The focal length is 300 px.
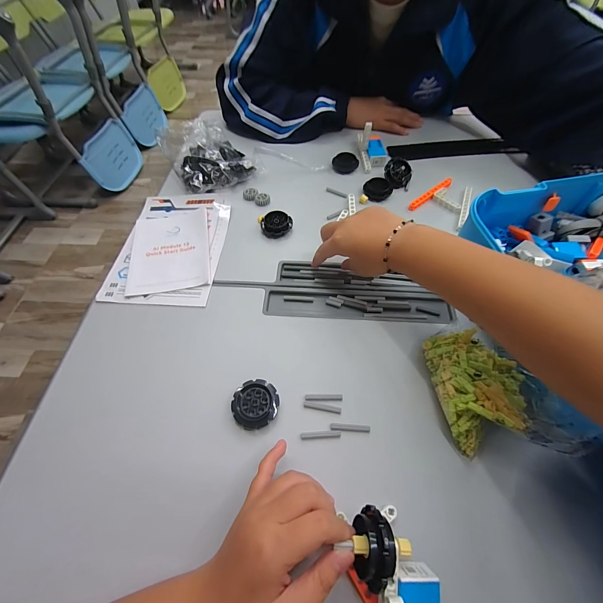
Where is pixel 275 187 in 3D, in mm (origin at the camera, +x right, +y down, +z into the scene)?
(-45, -196, 512)

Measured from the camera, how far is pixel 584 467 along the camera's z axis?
282mm

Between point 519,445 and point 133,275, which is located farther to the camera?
point 133,275

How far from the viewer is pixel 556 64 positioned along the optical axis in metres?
0.46

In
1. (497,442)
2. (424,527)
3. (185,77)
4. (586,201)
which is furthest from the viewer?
(185,77)

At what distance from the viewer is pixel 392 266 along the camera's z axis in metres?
0.31

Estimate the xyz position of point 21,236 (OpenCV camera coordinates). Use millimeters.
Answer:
(-1157, -268, 1234)

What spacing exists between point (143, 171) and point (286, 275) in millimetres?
1430

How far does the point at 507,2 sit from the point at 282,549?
759 mm

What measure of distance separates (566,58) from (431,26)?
8.39 inches

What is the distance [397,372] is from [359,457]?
0.10m

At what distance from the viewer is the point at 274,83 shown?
590 millimetres

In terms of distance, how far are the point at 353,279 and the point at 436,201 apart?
0.22 m

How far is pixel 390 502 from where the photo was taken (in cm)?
27.4

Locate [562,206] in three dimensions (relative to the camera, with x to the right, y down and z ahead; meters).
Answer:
(0.355, -0.130, 0.407)

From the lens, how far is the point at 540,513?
0.877 ft

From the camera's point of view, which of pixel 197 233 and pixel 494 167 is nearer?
pixel 197 233

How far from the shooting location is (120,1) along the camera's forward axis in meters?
1.30

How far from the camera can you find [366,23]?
1.710 feet

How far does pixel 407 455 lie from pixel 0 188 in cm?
177.1

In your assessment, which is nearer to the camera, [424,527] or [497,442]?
[424,527]

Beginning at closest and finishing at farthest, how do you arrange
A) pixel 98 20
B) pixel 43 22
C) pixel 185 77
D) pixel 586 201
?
pixel 586 201, pixel 43 22, pixel 98 20, pixel 185 77

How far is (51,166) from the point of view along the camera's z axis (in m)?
1.48
